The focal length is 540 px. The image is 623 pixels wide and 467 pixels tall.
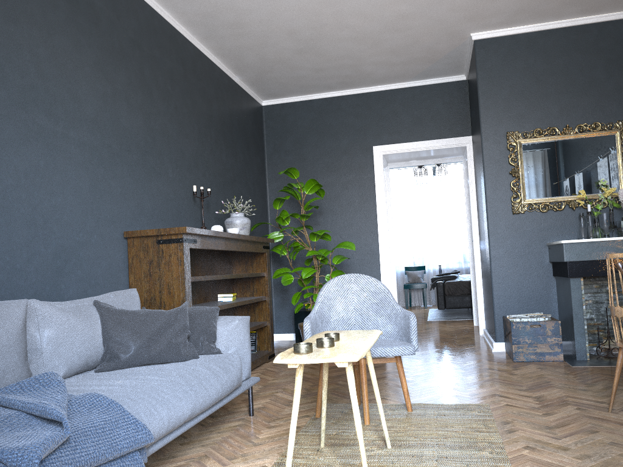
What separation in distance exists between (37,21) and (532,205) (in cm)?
416

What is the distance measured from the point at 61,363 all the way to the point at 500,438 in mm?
2043

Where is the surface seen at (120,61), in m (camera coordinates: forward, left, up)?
(3.70, 1.31, 1.24)

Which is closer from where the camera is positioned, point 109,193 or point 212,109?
point 109,193

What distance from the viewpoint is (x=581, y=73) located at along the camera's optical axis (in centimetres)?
492

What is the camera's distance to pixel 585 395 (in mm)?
3254

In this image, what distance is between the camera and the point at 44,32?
117 inches

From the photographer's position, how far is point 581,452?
2328 mm

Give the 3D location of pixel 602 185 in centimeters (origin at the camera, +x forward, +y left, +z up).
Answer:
(483, -260, 50)

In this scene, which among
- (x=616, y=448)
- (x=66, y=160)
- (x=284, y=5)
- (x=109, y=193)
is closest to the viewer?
(x=616, y=448)

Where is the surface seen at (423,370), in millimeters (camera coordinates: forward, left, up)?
(4280, -886, -1020)

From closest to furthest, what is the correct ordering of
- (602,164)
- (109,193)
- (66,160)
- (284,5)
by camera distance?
(66,160), (109,193), (284,5), (602,164)

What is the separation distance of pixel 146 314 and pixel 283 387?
1560mm

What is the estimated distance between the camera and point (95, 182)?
334cm

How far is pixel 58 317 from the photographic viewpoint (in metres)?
2.41

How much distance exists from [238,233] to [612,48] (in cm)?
375

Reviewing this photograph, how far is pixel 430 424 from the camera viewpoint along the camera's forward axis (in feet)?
9.31

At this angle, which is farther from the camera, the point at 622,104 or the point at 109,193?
the point at 622,104

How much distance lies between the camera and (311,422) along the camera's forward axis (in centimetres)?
300

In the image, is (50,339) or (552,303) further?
(552,303)

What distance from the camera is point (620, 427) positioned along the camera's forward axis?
104 inches

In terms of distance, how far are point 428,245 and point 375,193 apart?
15.0ft

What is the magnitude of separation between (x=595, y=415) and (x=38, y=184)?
3.19 metres
